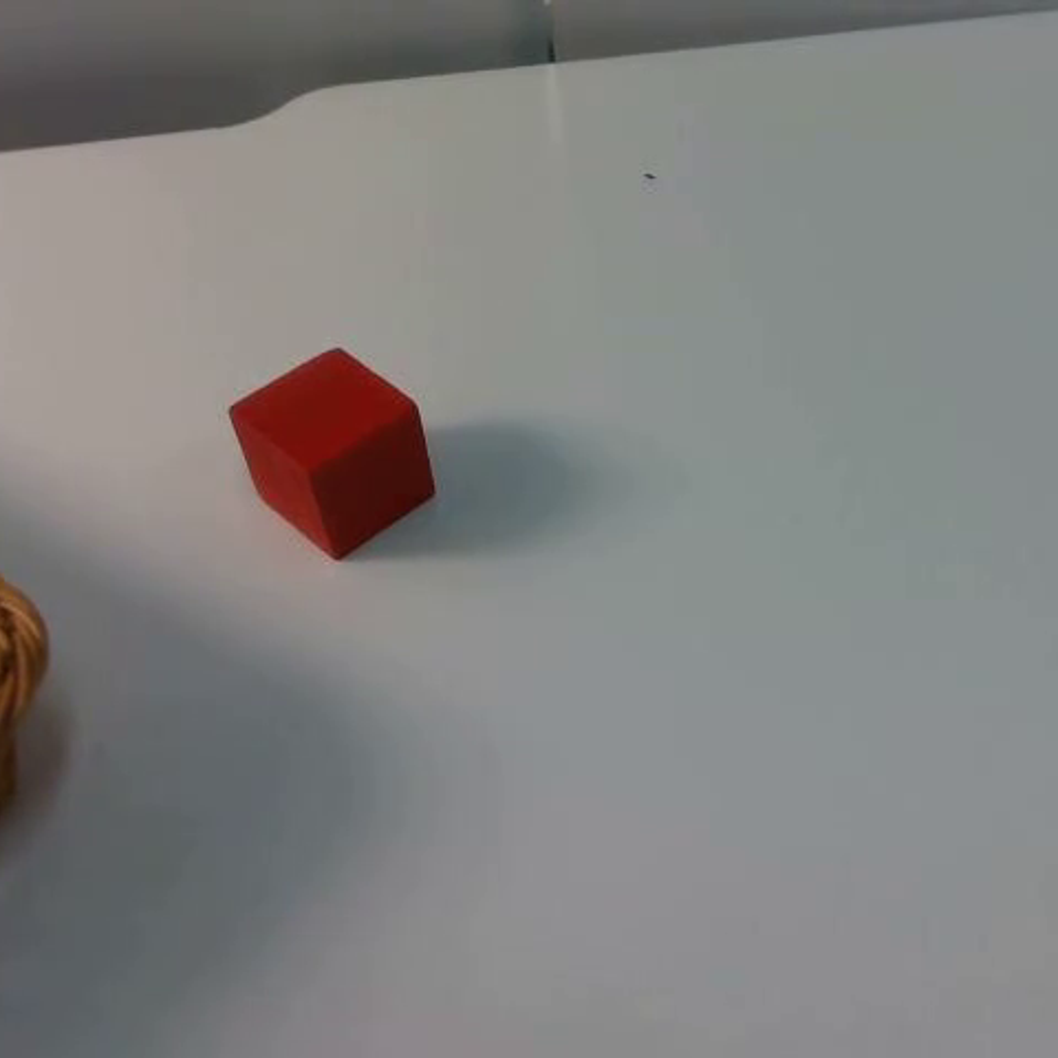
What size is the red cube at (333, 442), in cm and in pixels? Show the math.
Real size: about 6.7 cm
Opposite edges: (287, 372), (387, 525)
Apparent size = sqrt((387 - 287)^2 + (525 - 372)^2) = 183 px
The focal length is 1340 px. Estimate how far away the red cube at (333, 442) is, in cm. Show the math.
Distance from the camera = focal length * real size / apparent size = 1340 * 6.7 / 183 = 49.1 cm
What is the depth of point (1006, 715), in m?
0.460
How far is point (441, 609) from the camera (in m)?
0.493
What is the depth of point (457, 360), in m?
0.584
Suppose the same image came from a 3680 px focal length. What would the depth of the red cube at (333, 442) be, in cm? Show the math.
Distance from the camera = focal length * real size / apparent size = 3680 * 6.7 / 183 = 134.7 cm
